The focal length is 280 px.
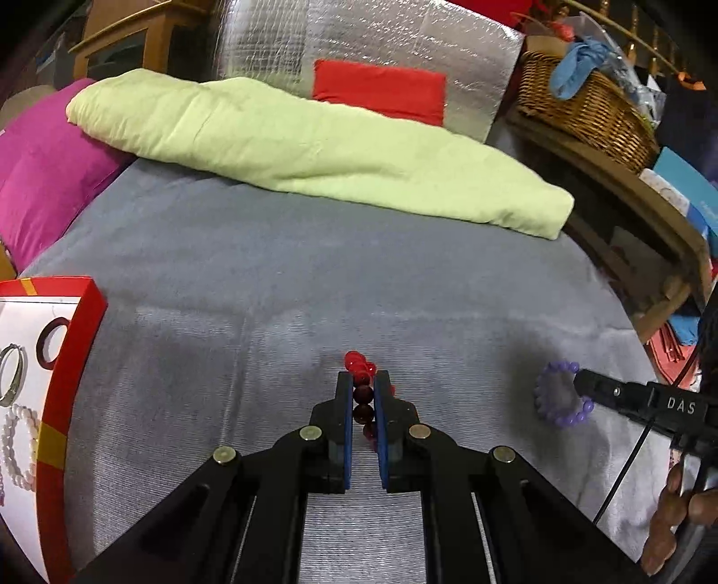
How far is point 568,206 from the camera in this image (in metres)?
0.382

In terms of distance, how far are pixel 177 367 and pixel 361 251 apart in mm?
195

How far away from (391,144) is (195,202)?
27.2 cm

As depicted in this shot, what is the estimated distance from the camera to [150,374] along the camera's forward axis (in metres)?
0.138

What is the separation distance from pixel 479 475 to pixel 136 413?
0.181m

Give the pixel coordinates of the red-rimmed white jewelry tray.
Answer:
(74, 360)

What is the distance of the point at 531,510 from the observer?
0.152 ft

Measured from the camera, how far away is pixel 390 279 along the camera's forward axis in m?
0.246

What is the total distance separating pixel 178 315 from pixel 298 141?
0.798 feet

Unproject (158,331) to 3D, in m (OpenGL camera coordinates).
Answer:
(-0.144, -0.017, -0.160)

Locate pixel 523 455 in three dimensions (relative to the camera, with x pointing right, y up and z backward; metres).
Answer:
(0.117, -0.104, -0.150)

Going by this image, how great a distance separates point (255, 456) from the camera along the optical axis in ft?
0.238

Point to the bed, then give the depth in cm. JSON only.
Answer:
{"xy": [314, 292], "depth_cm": 21.8}

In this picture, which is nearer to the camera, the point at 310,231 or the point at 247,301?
the point at 247,301

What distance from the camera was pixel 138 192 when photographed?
0.885ft

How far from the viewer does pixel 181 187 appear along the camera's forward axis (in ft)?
0.948

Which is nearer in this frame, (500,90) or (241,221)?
(241,221)

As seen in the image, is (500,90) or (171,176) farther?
(500,90)

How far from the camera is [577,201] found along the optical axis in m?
0.693
